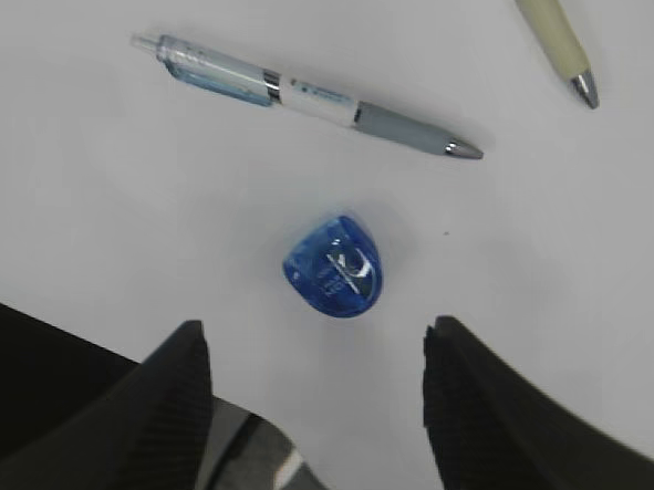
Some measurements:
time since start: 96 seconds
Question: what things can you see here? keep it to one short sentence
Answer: there are two pens and a small shiny blue object on a white surface, with dark gripper fingers at the bottom.

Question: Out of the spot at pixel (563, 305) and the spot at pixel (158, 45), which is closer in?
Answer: The spot at pixel (158, 45).

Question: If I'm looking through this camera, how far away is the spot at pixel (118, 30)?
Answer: About 22.1 cm.

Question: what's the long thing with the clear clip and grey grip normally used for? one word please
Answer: writing

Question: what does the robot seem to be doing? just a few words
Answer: reaching for the small blue object

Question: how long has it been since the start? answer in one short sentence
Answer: it's been 96 seconds since the start.

